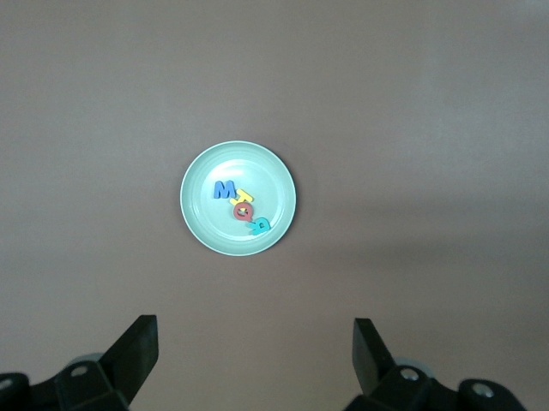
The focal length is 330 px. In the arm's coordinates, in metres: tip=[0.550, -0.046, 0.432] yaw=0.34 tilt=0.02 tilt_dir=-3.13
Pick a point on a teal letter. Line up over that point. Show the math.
Teal letter: at (261, 224)
Where the gripper would land: (275, 224)
Offset right in the picture: about -0.025 m
Offset up in the picture: about -0.001 m
Picture right, in the arm's axes = (cos(yaw), sin(yaw)) = (cos(0.34), sin(0.34)) = (0.943, 0.333)
Picture up, in the arm's axes = (-sin(yaw), cos(yaw)) = (-0.333, 0.943)
Move = offset right * picture right + offset up * picture up = -0.025 * (0.943, 0.333) + (-0.001) * (-0.333, 0.943) = (-0.023, -0.009) m
New position = tip + move = (0.550, -0.046) + (-0.023, -0.009) = (0.527, -0.055) m
Distance to move = sqrt((-0.023)^2 + (-0.009)^2) = 0.025 m
Lined up before the move (within 0.02 m)? 0.025 >= 0.02, so no
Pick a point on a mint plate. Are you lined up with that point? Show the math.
Mint plate: at (206, 232)
Where the gripper would land: (275, 224)
Offset right in the picture: about -0.123 m
Offset up in the picture: about -0.012 m
Picture right, in the arm's axes = (cos(yaw), sin(yaw)) = (cos(0.34), sin(0.34)) = (0.943, 0.333)
Picture up, in the arm's axes = (-sin(yaw), cos(yaw)) = (-0.333, 0.943)
Move = offset right * picture right + offset up * picture up = -0.123 * (0.943, 0.333) + (-0.012) * (-0.333, 0.943) = (-0.112, -0.052) m
New position = tip + move = (0.550, -0.046) + (-0.112, -0.052) = (0.438, -0.098) m
Distance to move = sqrt((-0.112)^2 + (-0.052)^2) = 0.123 m
Lined up (within 0.02 m)? 0.123 >= 0.02, so no
